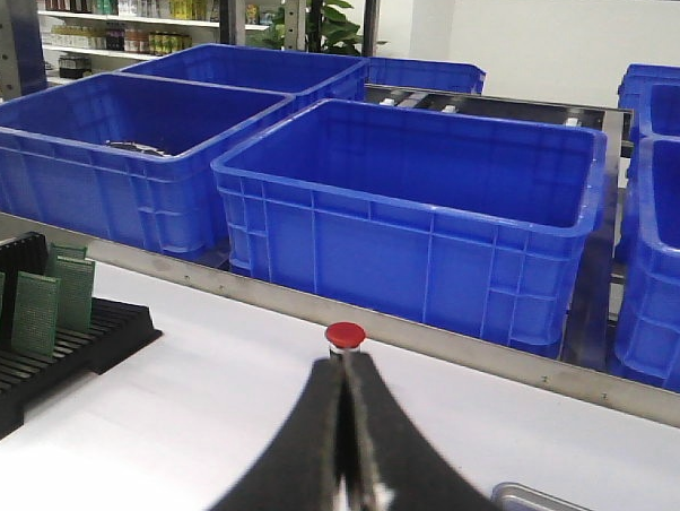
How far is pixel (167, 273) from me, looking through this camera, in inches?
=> 30.3 inches
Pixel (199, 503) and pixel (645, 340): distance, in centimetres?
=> 42.5 centimetres
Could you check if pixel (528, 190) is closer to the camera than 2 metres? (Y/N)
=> Y
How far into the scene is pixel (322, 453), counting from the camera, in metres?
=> 0.078 metres
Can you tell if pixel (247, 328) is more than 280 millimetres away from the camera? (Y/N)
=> Y
